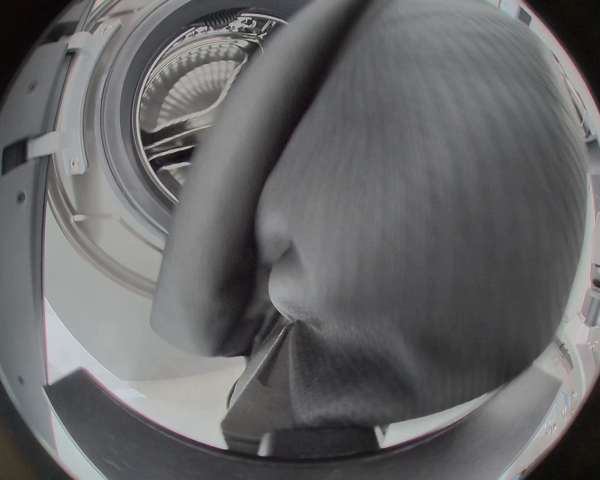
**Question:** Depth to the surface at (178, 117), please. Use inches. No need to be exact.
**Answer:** around 10 inches

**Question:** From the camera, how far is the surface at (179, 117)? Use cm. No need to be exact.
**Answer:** around 25 centimetres

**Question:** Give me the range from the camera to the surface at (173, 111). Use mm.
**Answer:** around 238 millimetres

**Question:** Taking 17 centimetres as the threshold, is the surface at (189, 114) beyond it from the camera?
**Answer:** yes

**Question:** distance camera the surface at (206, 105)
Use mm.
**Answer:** around 260 millimetres

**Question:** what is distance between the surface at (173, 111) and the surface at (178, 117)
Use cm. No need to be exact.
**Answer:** around 2 centimetres

